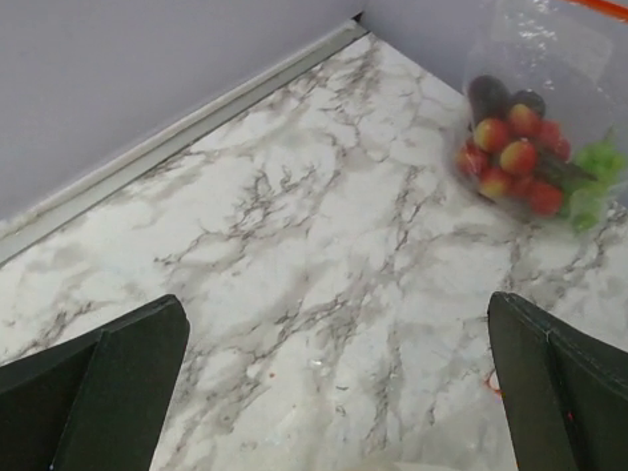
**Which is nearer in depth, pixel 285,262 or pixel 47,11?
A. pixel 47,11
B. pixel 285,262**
A. pixel 47,11

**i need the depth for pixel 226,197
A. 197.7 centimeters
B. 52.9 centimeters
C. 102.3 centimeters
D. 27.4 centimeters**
B. 52.9 centimeters

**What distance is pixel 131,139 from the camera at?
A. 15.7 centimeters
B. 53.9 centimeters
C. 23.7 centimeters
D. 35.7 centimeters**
B. 53.9 centimeters

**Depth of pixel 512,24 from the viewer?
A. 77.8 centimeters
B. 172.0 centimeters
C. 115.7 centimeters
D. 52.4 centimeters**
D. 52.4 centimeters

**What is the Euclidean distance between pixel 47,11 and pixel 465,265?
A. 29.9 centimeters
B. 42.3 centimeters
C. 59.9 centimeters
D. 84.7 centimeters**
B. 42.3 centimeters

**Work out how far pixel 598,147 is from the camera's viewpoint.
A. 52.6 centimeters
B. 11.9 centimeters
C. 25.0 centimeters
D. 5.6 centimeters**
A. 52.6 centimeters

